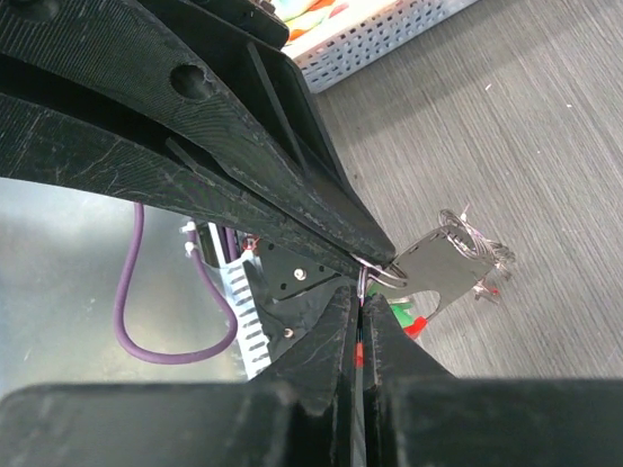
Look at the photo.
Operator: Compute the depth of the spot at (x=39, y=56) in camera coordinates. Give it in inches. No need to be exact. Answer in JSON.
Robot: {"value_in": 4}
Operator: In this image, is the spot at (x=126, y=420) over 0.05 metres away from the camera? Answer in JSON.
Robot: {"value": false}
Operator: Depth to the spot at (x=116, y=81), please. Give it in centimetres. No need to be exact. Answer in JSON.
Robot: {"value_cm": 11}
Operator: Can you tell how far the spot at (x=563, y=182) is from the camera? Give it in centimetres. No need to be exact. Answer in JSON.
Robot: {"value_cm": 36}
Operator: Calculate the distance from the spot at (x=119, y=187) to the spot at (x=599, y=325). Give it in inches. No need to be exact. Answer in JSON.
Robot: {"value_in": 13}
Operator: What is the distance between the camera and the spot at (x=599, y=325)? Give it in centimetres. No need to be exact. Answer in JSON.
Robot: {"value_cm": 33}
